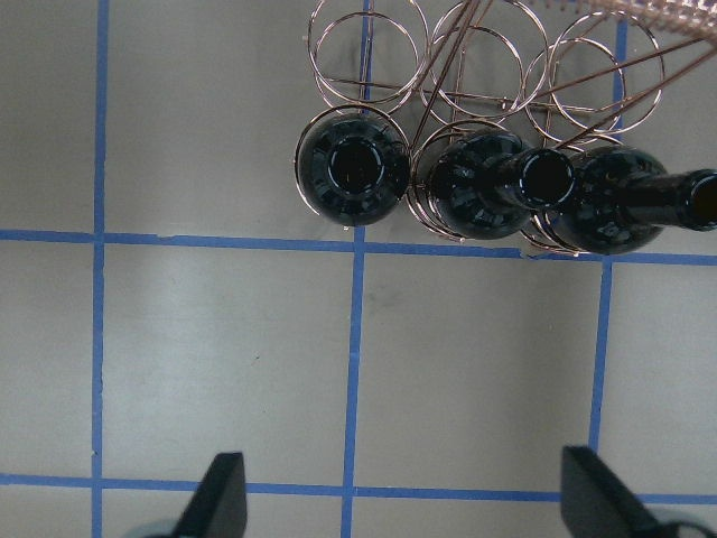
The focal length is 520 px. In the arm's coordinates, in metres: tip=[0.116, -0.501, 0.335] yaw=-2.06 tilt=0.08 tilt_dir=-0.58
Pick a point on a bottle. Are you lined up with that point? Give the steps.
Bottle: pixel (625, 196)
Going straight down, the gripper lands at: (372, 323)
Offset right in the image ≈ 0.142 m
Offset up in the image ≈ 0.095 m
Image right, in the arm's axes = (cos(yaw), sin(yaw)) = (cos(-2.06), sin(-2.06)) = (-0.470, -0.883)
Image up, in the arm's axes = (-sin(yaw), cos(yaw)) = (0.883, -0.470)
Move = offset right × image right + offset up × image up = 0.142 × (-0.470, -0.883) + 0.095 × (0.883, -0.470) = (0.017, -0.170) m
Goal = tip + move = (0.116, -0.501) + (0.017, -0.170) = (0.133, -0.671) m
Distance to move = √(0.017² + (-0.170)²) = 0.171 m
Lined up (within 0.02 m)? 0.171 ≥ 0.02, so no
